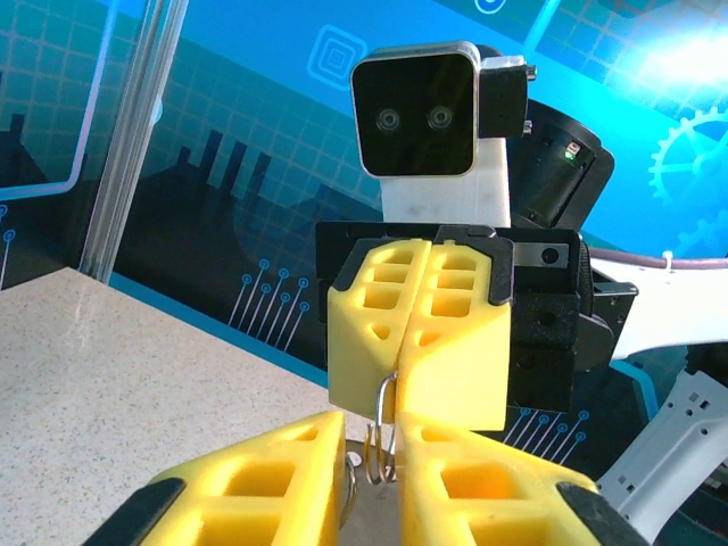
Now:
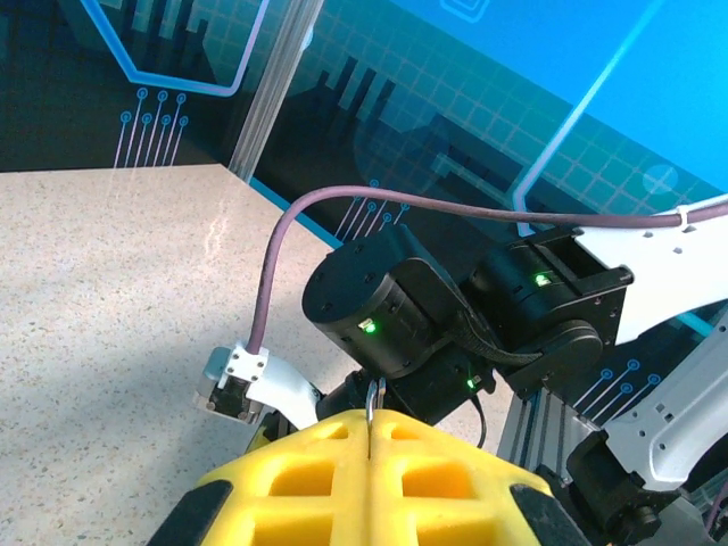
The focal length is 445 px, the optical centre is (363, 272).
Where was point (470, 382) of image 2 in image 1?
moved
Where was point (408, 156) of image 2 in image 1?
[298, 231]
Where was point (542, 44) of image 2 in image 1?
hidden
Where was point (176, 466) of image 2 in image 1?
out of view
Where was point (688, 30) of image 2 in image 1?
[546, 97]
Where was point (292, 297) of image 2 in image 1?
[207, 435]
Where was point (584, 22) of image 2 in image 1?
hidden
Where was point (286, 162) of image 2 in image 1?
[153, 250]
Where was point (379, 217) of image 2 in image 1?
[276, 299]
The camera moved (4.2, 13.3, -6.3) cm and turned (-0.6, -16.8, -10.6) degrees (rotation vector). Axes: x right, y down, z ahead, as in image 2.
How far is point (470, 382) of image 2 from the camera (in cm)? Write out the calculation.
Same point in image 1: it moved, so can't triangulate
Depth by eye ≈ 25.3 cm
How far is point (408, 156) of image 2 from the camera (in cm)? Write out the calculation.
Same point in image 1: (298, 231)
Lens distortion: small
With the camera's turn undone = (298, 231) rotated by (0.6, 16.8, 10.6) degrees = (438, 227)
Parallax in y = 227 − 156 = 71 px
Pixels from centre = 227 − 272 = -45 px
Depth = (focal length × move down − pixels from centre × move ahead) / parallax = (445 × 13.3 − (-45) × (-6.3)) / 71 = (5918.5 − 283.5) / 71 = 5635 / 71 = 79.4 cm
